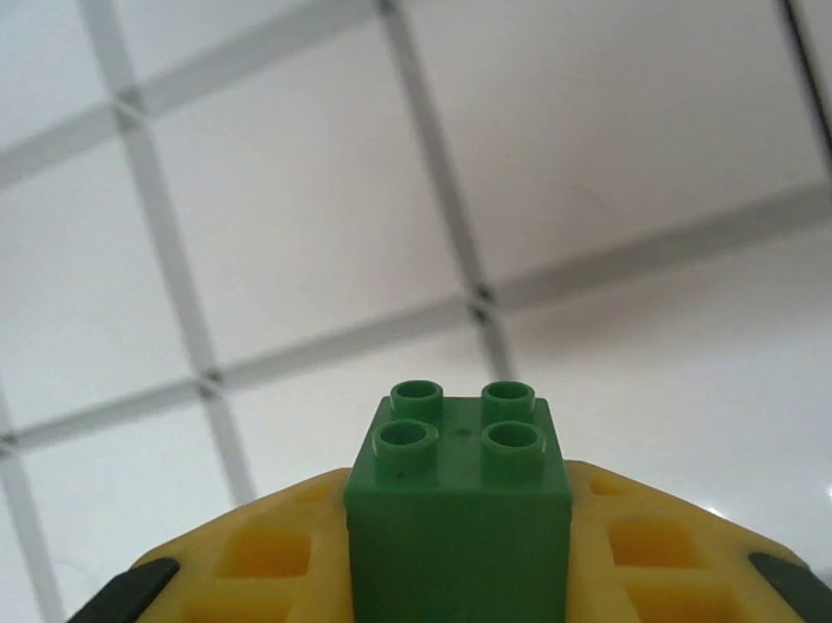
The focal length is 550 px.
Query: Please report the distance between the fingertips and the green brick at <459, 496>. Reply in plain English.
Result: From the fingertips, the distance to the green brick at <459, 496> comes to 30 millimeters.
